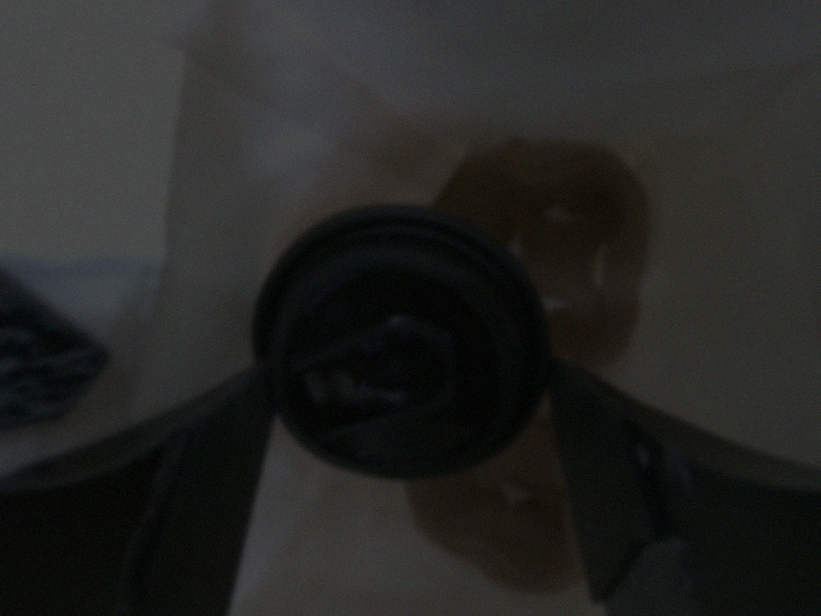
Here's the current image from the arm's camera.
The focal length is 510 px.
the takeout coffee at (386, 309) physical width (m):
0.085
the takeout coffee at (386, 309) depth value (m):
0.140
